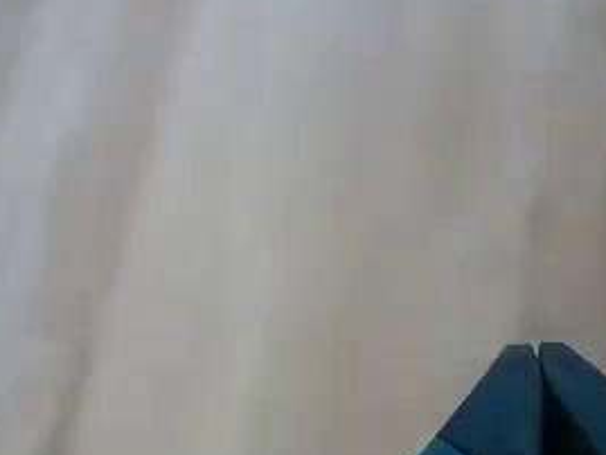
[request] Could you work out the distance between the spot at pixel (476, 251) and the spot at pixel (284, 429) (cm)?
[reply] 15.1 cm
[request] Could you work out the distance between the spot at pixel (5, 354) and the spot at pixel (152, 161) (cm)?
[reply] 14.0 cm
[request] Could you work out the distance between the spot at pixel (255, 309) and the spot at pixel (237, 102) (cm)?
[reply] 13.0 cm
[request] Which sits closer to the camera, the spot at pixel (284, 429) or the spot at pixel (185, 7), in this frame?
[reply] the spot at pixel (284, 429)
[request] If I'm looking through this camera, how far away is the spot at pixel (5, 354) (cm)?
[reply] 46.4 cm
[request] How far from the camera would you say the spot at pixel (476, 251) is (cm)?
[reply] 42.4 cm
[request] How far away does the spot at pixel (152, 161) sit from the point where this was shot (cm)?
[reply] 47.5 cm
[request] The spot at pixel (255, 309) is how far from the camera (cm)?
[reply] 44.2 cm
